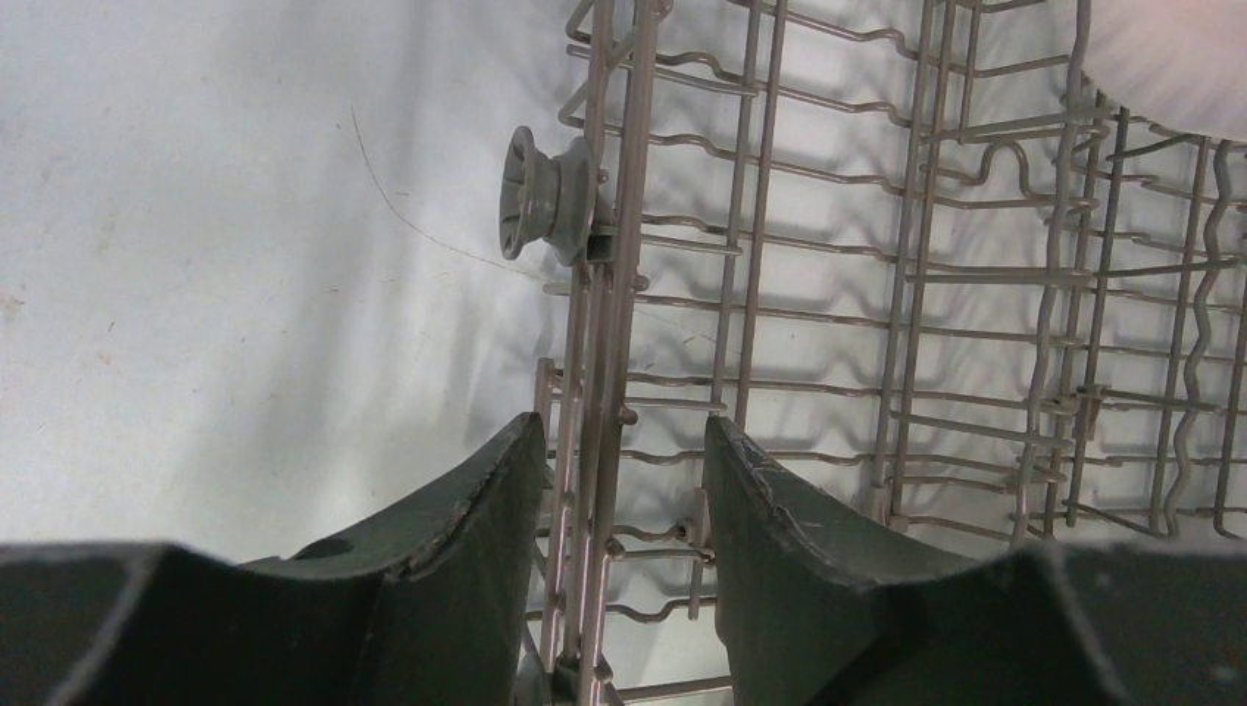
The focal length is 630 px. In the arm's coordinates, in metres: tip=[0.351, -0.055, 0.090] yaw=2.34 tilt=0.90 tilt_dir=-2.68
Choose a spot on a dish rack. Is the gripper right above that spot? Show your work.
Dish rack: pixel (937, 290)
Where the gripper would land: (617, 429)
Error right in the picture: about 0.183 m
Error up in the picture: about 0.041 m
Picture right, in the arm's axes = (cos(yaw), sin(yaw)) = (cos(2.34), sin(2.34)) = (-0.696, 0.718)
Picture up, in the arm's axes = (-sin(yaw), cos(yaw)) = (-0.718, -0.696)
Move = error right * picture right + error up * picture up = 0.183 * (-0.696, 0.718) + 0.041 * (-0.718, -0.696) = (-0.157, 0.103) m
New position = tip + move = (0.351, -0.055) + (-0.157, 0.103) = (0.194, 0.048) m
Length of the move = sqrt((-0.157)^2 + 0.103^2) = 0.188 m
Lined up (within 0.02 m)? 0.188 >= 0.02, so no
